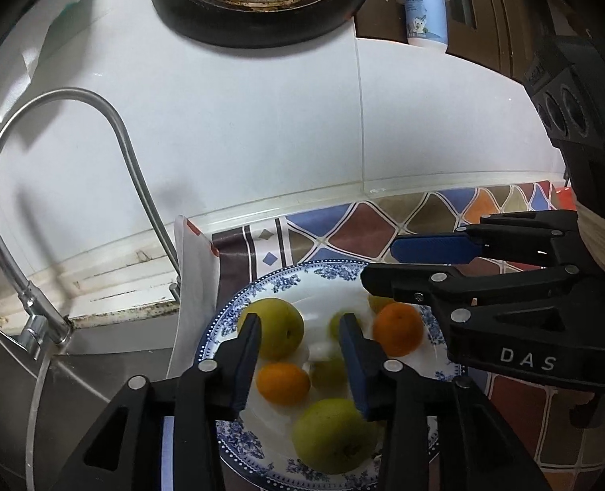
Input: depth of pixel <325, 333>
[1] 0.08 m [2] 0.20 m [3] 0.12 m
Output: [2]
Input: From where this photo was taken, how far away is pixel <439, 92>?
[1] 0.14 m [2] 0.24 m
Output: [2]
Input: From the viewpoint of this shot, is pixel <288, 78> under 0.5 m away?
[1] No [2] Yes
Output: [2]
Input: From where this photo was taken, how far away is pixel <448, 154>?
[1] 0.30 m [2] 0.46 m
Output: [1]
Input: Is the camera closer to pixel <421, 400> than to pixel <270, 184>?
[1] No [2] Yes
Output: [2]
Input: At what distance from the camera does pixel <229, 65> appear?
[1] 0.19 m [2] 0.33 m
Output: [1]
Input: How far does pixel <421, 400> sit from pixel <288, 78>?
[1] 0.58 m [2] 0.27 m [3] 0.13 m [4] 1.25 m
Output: [2]
